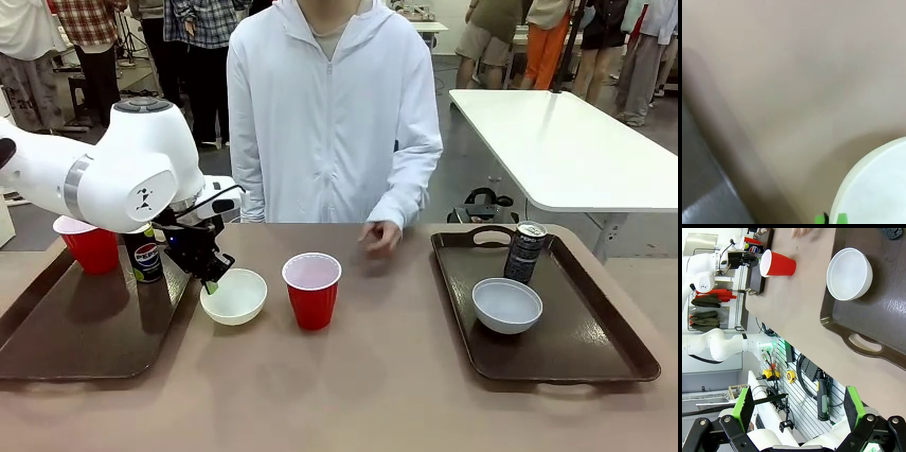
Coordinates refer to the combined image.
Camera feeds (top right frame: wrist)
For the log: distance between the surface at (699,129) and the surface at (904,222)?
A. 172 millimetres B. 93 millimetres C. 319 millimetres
A. 172 millimetres
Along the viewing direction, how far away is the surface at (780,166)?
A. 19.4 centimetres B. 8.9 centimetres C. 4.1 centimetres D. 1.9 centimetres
A. 19.4 centimetres
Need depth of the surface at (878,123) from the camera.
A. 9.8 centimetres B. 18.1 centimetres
B. 18.1 centimetres
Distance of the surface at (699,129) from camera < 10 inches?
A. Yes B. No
A. Yes
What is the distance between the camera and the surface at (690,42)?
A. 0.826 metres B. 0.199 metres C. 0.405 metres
B. 0.199 metres
